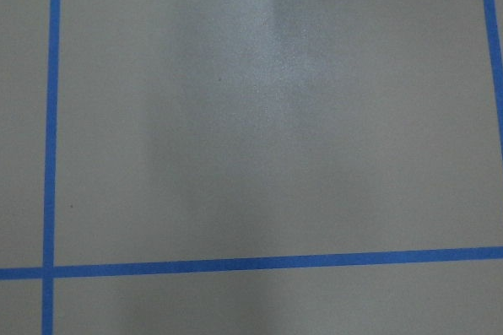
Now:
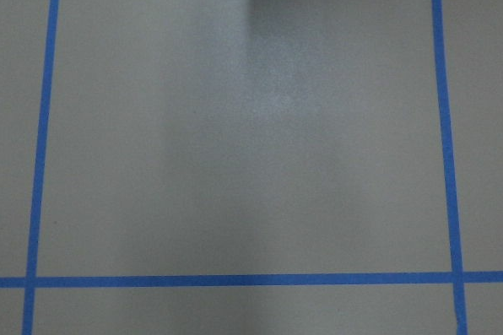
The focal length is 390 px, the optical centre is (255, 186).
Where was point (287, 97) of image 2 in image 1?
[320, 60]
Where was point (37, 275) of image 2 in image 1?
[54, 265]
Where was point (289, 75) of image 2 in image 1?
[322, 35]
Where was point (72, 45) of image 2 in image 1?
[79, 13]
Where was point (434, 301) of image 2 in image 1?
[492, 278]
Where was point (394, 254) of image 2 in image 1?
[446, 228]
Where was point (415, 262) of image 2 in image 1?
[470, 236]
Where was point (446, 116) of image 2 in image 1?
[499, 75]
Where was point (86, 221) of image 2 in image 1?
[105, 205]
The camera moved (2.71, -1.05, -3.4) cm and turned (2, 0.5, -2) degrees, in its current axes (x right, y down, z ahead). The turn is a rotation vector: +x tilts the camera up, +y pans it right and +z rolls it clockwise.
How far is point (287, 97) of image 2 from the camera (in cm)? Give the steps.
In image 1: (320, 60)
Lens distortion: small
With the camera's turn undone = (320, 60) rotated by (-2, -0.5, 2) degrees = (320, 77)
Shift in x = 320 - 287 = 33 px
Pixels from centre = 320 - 255 = 65 px
Depth = (focal length * move right - pixels from centre * move ahead) / shift = (390 * 2.71 - 65 * (-3.4)) / 33 = (1056.9 - (-221)) / 33 = 1277.9 / 33 = 38.7 cm
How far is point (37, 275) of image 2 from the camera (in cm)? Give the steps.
In image 1: (54, 265)
Lens distortion: small
With the camera's turn undone = (54, 265) rotated by (-2, -0.5, 2) degrees = (45, 272)
Shift in x = 45 - 37 = 8 px, too small to triangulate
Estimated depth ≈ 37.3 cm
